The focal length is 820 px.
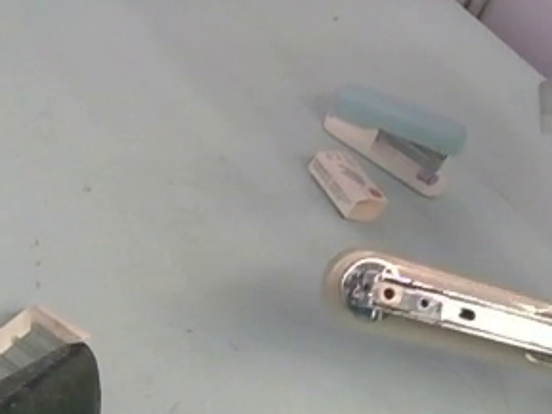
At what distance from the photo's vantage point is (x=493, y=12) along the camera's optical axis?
0.994 metres

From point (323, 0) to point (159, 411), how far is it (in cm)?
54.5

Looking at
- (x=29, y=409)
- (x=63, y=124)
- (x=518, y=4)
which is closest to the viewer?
(x=29, y=409)

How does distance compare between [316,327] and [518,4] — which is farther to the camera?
[518,4]

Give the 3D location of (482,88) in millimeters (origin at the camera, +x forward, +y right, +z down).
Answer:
(810, 206, -117)

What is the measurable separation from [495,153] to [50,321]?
446 mm

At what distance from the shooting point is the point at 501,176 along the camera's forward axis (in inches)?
27.10

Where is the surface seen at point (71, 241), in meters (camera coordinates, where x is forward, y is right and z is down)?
(0.459, -0.110, 0.020)

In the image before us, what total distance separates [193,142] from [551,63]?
21.39 inches

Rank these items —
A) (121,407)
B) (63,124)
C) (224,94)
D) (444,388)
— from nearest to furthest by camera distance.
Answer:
(121,407), (444,388), (63,124), (224,94)

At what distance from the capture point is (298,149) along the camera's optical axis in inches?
23.91

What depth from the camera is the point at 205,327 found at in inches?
17.35

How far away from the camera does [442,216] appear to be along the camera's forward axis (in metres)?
0.606

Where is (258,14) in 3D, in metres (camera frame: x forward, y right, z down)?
(0.759, -0.013, -0.173)

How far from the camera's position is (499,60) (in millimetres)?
885

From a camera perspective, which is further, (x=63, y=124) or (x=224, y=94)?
(x=224, y=94)

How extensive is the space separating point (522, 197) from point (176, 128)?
294 mm

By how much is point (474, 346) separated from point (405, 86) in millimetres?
419

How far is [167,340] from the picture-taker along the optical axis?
42.6 centimetres

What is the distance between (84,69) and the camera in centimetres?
59.1

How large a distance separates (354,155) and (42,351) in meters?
0.308

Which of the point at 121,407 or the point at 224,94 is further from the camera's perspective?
the point at 224,94

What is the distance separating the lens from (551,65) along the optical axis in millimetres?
944
